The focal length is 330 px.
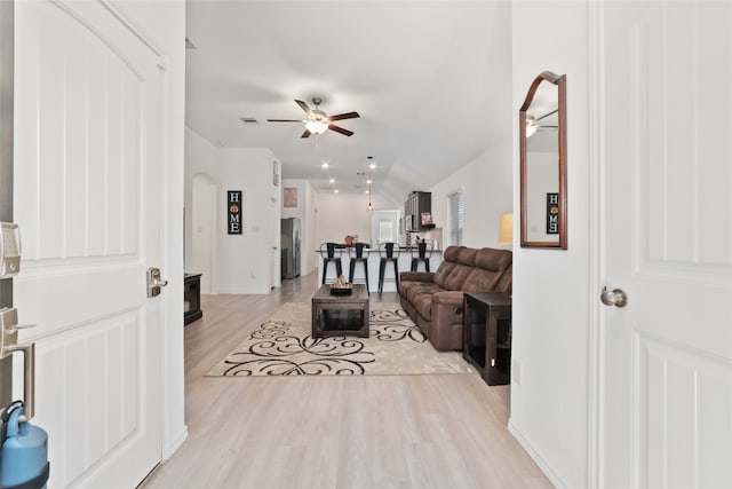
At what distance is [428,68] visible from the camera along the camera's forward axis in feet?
12.0

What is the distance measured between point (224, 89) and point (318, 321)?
313cm

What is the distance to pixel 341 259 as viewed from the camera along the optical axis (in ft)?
22.2

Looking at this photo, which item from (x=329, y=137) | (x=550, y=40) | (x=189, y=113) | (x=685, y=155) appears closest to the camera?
(x=685, y=155)

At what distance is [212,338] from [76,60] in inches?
126

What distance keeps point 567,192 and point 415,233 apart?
820 cm

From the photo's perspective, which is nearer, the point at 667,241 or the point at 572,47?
the point at 667,241

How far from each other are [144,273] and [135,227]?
21 cm

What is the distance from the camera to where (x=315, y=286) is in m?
7.95

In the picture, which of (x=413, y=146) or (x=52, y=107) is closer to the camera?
(x=52, y=107)

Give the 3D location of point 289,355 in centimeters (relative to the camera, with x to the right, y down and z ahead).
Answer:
(-72, 106, 318)

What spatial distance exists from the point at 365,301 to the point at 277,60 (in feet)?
9.03

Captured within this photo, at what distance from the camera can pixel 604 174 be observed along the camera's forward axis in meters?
1.27

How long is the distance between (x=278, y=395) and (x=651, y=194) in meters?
2.37

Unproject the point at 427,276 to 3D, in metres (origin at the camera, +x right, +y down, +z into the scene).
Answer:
(1.00, 0.52, 5.46)

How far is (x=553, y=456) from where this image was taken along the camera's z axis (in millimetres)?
1557

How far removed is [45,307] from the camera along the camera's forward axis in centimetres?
103

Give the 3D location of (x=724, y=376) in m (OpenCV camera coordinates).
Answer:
(0.91, 0.33, 0.85)

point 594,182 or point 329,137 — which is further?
point 329,137

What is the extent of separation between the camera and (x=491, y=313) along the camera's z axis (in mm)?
2539

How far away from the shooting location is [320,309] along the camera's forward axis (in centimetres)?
389

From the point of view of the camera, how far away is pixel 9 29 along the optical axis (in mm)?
954

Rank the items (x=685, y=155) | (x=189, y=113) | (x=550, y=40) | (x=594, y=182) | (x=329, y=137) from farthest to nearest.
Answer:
(x=329, y=137), (x=189, y=113), (x=550, y=40), (x=594, y=182), (x=685, y=155)
